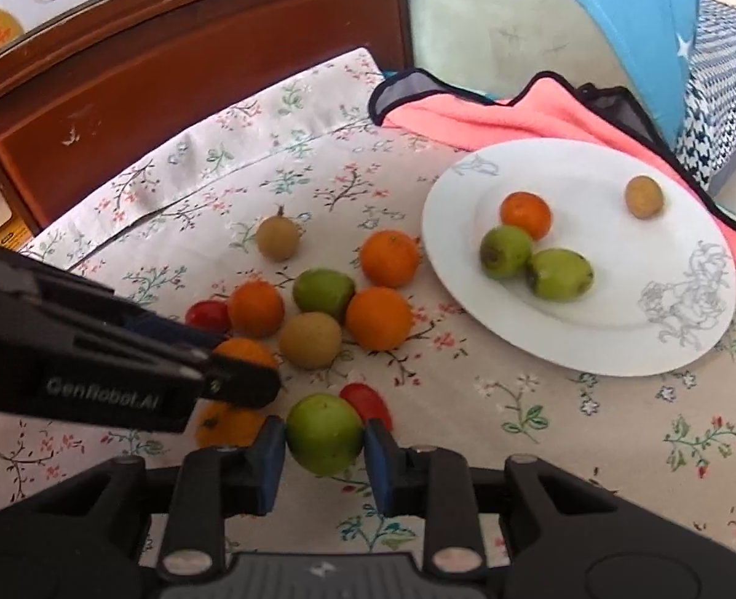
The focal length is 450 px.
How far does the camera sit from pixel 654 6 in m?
0.254

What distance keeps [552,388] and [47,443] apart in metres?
0.271

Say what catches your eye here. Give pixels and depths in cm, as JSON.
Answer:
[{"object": "green fruit", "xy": [325, 445], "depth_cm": 13.5}, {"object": "red tomato", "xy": [366, 399], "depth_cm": 18.7}, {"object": "dark wooden board", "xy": [181, 60], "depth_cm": 33.2}]

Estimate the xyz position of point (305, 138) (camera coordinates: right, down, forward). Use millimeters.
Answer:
(-54, -146, 394)

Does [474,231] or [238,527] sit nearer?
[238,527]

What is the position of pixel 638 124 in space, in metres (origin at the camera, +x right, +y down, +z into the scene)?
(0.232, -0.149, 0.318)

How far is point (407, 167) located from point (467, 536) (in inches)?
12.18

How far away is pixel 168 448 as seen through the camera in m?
0.199

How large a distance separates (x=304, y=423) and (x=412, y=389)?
0.083m

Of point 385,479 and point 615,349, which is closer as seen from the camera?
point 385,479

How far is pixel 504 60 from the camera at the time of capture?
1.343 feet

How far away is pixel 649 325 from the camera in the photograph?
8.24 inches

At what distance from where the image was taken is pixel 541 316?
8.70 inches

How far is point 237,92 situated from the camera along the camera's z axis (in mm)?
383

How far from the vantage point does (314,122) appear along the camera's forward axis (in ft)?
1.306

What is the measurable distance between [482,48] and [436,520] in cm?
47.7

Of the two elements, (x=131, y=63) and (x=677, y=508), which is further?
(x=131, y=63)

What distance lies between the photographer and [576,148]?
309mm
